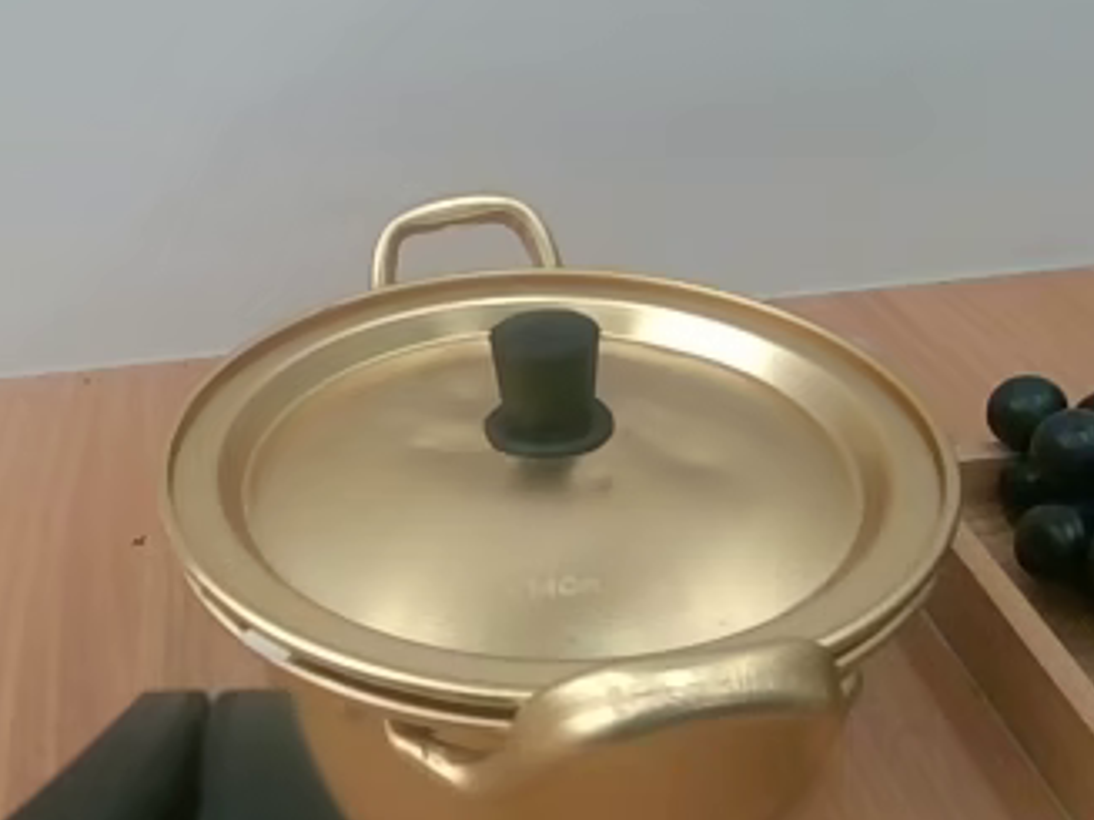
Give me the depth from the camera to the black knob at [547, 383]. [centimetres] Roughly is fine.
27cm

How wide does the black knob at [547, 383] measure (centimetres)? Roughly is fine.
2cm

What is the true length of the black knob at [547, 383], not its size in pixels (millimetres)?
32mm

